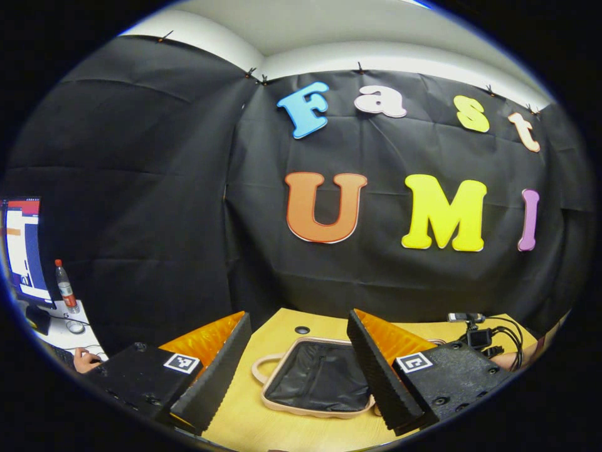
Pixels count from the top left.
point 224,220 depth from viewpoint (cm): 77
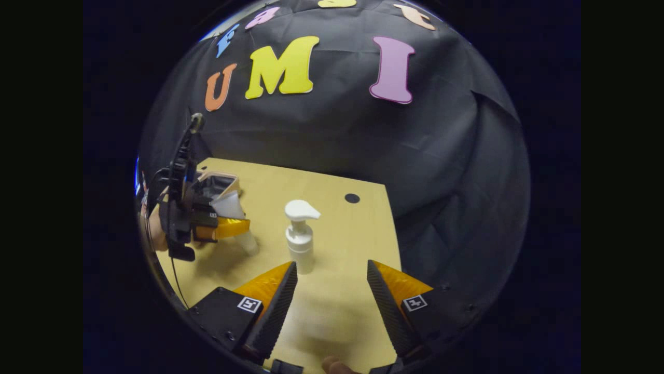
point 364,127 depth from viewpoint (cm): 60
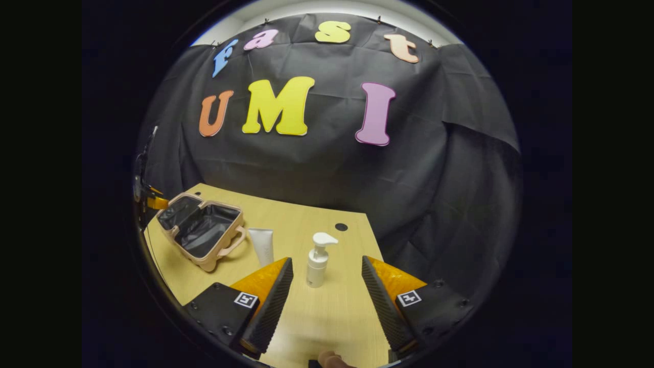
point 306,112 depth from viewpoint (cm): 64
